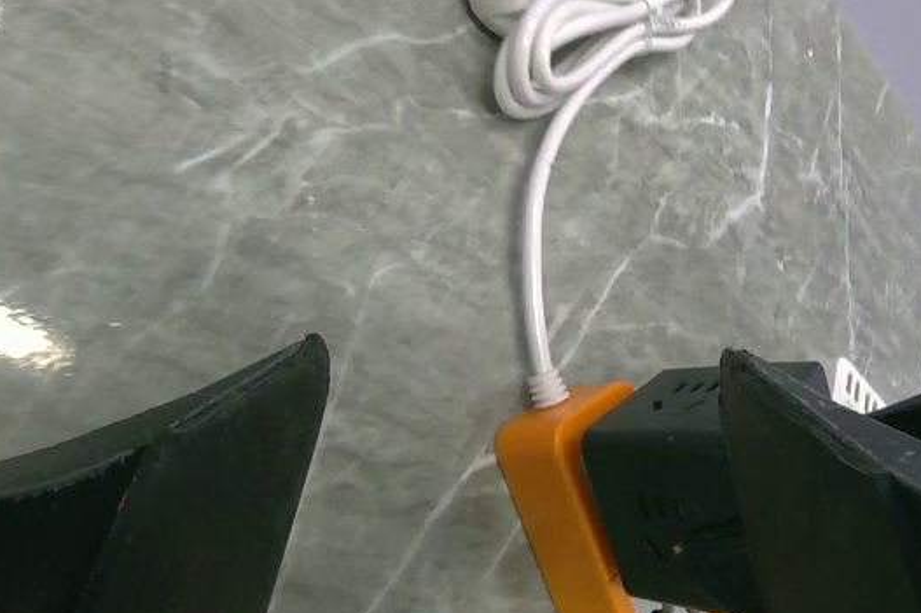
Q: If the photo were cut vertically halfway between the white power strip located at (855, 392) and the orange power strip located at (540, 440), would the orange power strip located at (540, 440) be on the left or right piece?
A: Left.
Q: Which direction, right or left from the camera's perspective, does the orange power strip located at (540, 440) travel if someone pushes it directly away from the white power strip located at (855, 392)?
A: Left.
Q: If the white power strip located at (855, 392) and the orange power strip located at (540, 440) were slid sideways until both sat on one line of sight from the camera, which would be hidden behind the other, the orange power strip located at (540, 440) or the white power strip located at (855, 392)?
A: The white power strip.
